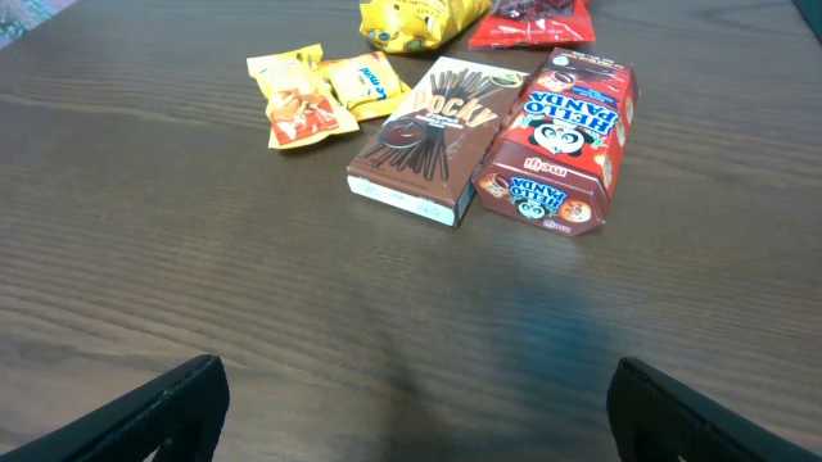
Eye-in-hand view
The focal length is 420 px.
[request] Looking at a transparency of this image from its reverse side, is the Hello Panda box near (546, 175) to the left or right?
[reply] left
[request] With pixel x increasing to the right, is the Hello Panda box near (546, 175)'s x-coordinate minus the image centre's x negative or positive?
[reply] positive
